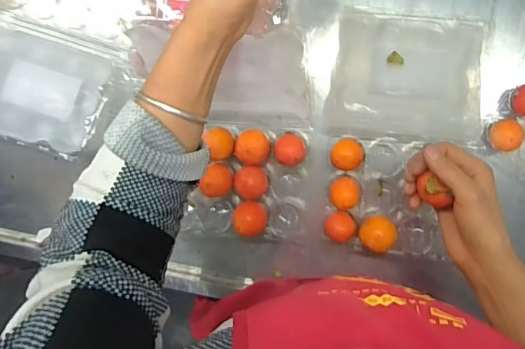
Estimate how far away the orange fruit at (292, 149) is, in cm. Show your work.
Edges: (289, 132), (289, 167)
Actual size: about 4.6 cm
Apparent size = 167 - 132 = 35 px
Focal length: about 450 px
Distance = focal length * actual size / apparent size = 450 * 4.6 / 35 = 59.1 cm
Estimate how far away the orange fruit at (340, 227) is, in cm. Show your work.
Edges: (340, 210), (340, 244)
Actual size: about 4.4 cm
Apparent size = 244 - 210 = 34 px
Distance = focal length * actual size / apparent size = 450 * 4.4 / 34 = 58.2 cm
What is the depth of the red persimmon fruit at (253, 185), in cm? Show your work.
Edges: (233, 183), (269, 183)
Actual size: about 4.6 cm
Apparent size = 269 - 233 = 36 px
Distance = focal length * actual size / apparent size = 450 * 4.6 / 36 = 57.5 cm
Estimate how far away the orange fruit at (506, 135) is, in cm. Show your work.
Edges: (487, 135), (524, 135)
Actual size: about 4.7 cm
Apparent size = 524 - 487 = 37 px
Distance = focal length * actual size / apparent size = 450 * 4.7 / 37 = 57.2 cm
